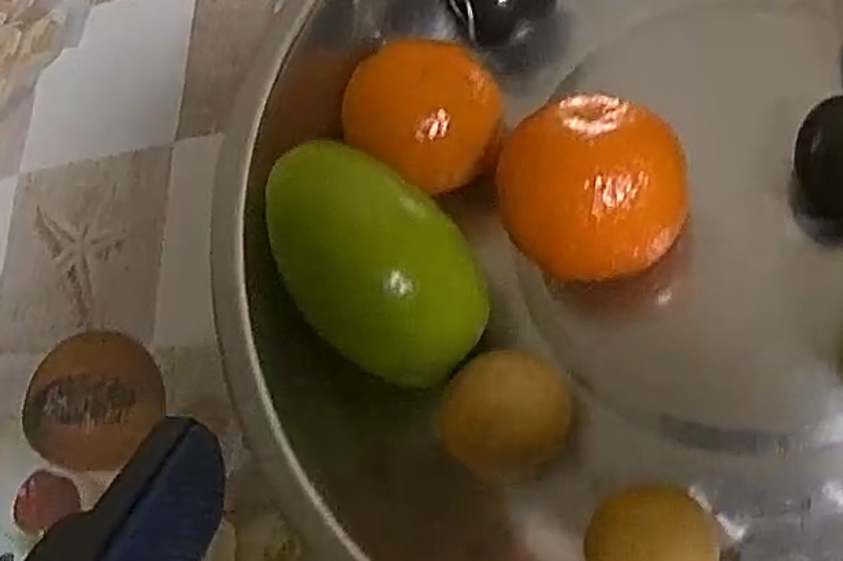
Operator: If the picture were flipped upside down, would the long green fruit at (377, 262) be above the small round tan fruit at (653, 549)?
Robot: no
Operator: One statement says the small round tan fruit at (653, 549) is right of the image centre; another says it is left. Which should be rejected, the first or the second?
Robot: the second
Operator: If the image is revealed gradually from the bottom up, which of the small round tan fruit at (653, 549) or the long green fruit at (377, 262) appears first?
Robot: the small round tan fruit
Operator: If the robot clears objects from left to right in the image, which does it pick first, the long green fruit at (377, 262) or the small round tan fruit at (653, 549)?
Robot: the long green fruit
